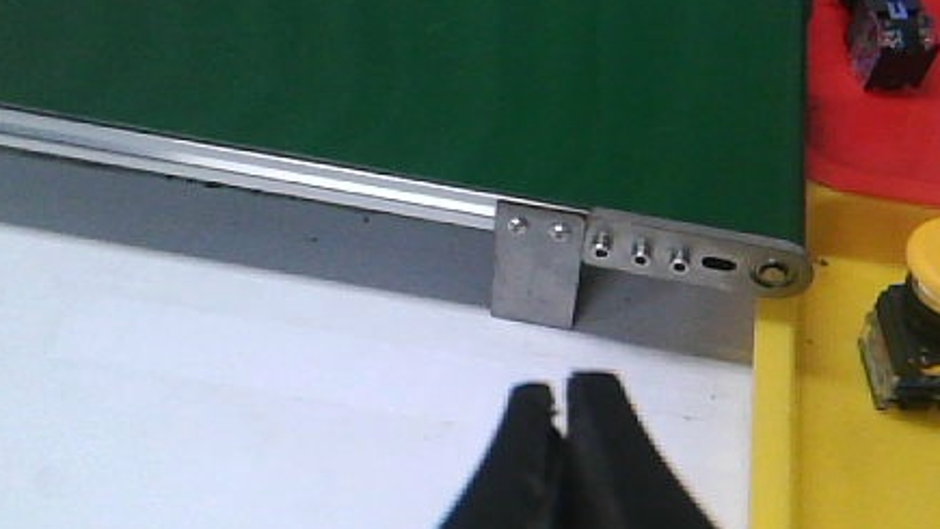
The approach depth from the fingertips to the yellow-capped btn located at column 919, row 353 is about 23 centimetres.
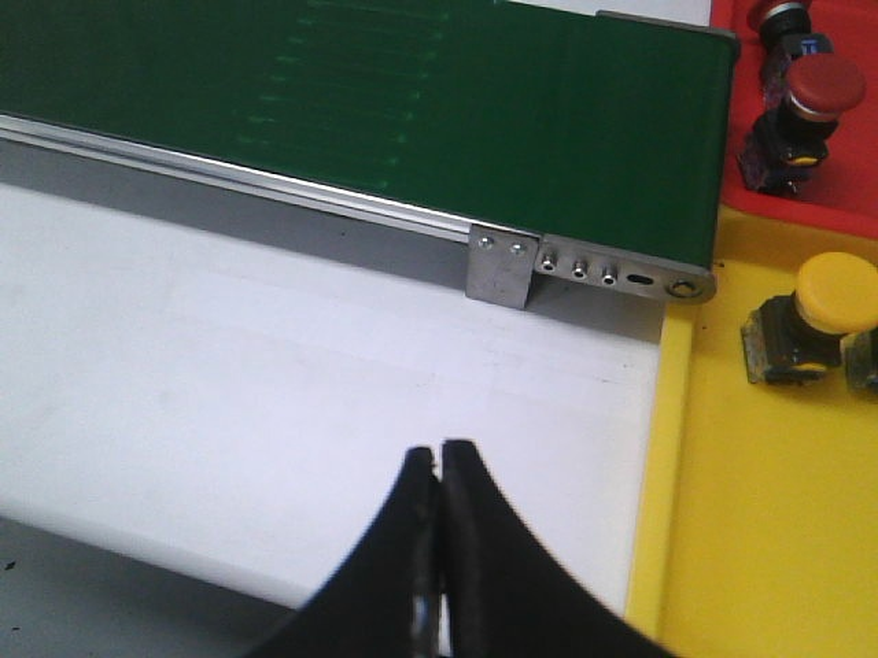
The approach depth from the fingertips to the red-capped push button located at column 827, row 85 is about 26 centimetres.
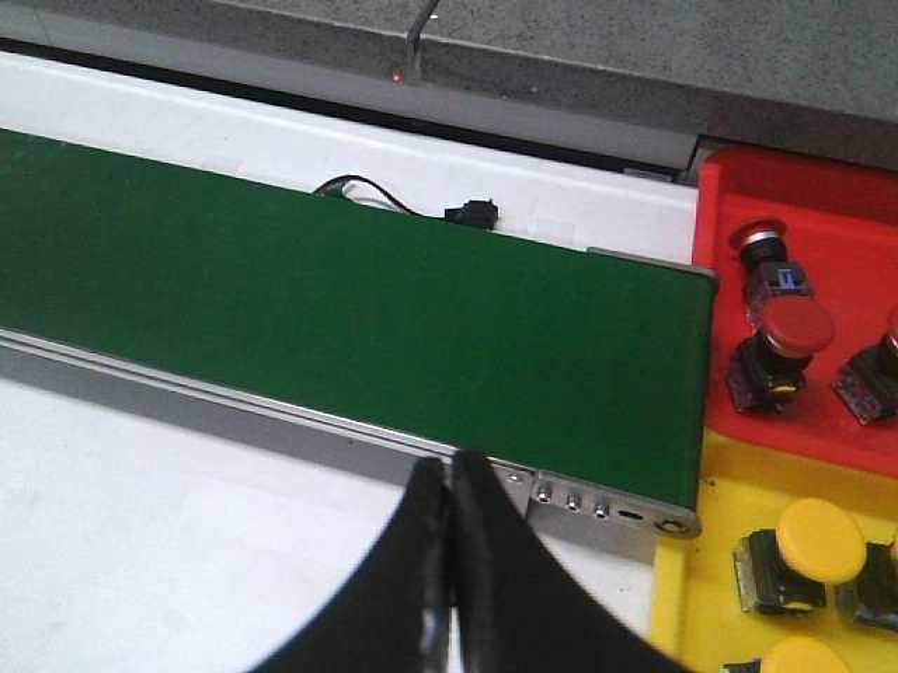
The approach depth from the fingertips to the yellow button located at column 821, row 543 is about 16 centimetres.
